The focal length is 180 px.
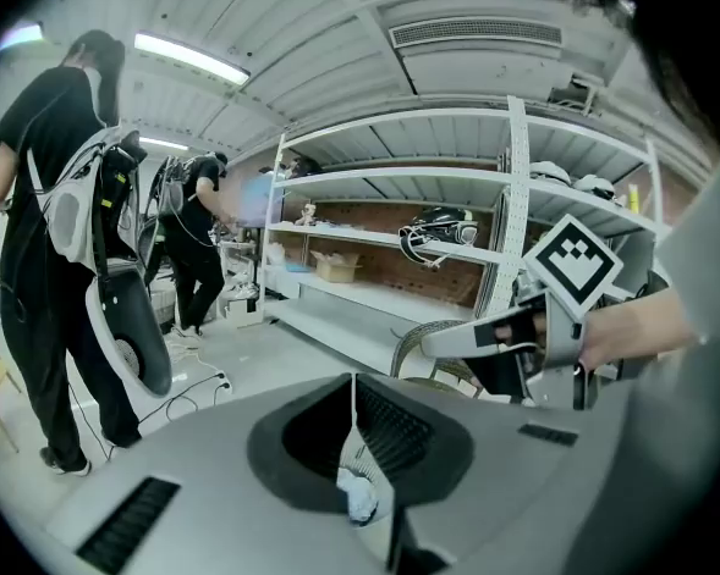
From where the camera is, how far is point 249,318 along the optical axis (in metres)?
1.730

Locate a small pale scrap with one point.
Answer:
(356, 497)

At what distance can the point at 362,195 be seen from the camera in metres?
1.711

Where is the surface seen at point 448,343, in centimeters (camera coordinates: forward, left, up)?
(16.4, -8.4, -5.4)

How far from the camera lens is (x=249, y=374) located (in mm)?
1097

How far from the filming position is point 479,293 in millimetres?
1363

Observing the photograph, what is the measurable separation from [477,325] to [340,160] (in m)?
2.208

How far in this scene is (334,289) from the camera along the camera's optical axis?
4.441ft

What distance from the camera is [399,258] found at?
5.761 ft

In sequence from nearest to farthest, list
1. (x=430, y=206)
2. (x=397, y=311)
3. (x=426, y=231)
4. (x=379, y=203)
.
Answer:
1. (x=426, y=231)
2. (x=397, y=311)
3. (x=430, y=206)
4. (x=379, y=203)

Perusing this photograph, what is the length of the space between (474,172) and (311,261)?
6.408 feet

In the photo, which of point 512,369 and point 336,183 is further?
point 336,183

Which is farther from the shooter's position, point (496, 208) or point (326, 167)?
point (326, 167)

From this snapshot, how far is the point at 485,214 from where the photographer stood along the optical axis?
51.59 inches

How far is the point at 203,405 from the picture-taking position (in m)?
0.720

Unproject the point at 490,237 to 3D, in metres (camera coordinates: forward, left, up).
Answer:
(1.275, -1.042, 0.391)

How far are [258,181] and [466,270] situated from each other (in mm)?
2691

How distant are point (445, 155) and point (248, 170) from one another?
3623 millimetres
